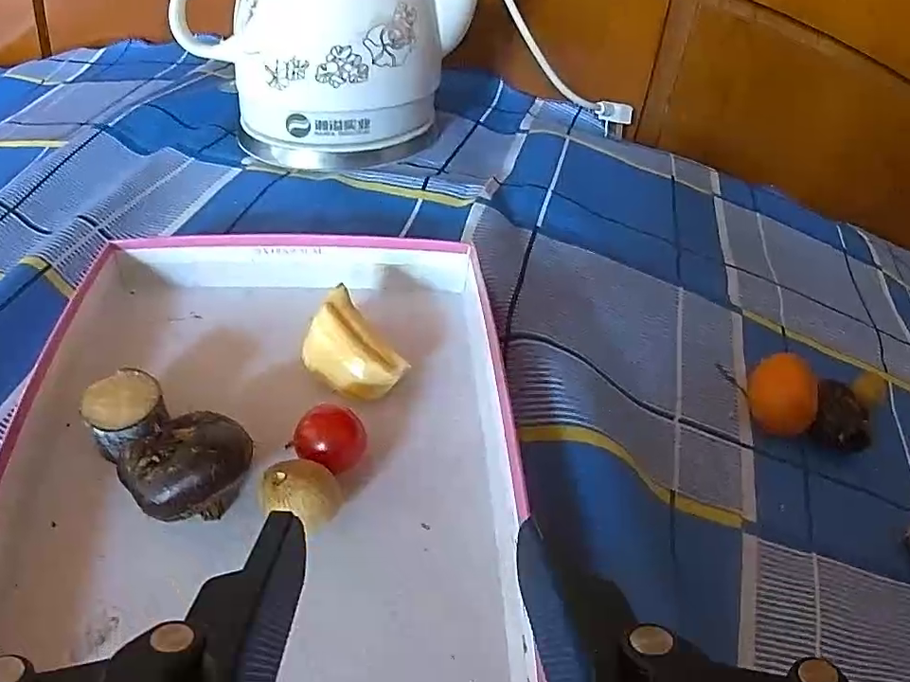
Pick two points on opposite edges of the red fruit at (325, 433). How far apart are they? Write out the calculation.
Actual size ~ 2.6 cm
Edges: (299, 421), (364, 452)
Size in pixels = sqrt((364 - 299)**2 + (452 - 421)**2) = 72 px
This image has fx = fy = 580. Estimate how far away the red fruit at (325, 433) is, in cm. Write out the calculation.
Depth = focal length * actual size / size in pixels = 580 * 2.6 / 72 = 20.9 cm
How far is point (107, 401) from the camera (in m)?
0.202
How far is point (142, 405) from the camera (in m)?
0.203
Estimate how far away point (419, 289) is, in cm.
29.0
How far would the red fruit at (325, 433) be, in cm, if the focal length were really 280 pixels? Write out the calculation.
Depth = focal length * actual size / size in pixels = 280 * 2.6 / 72 = 10.1 cm
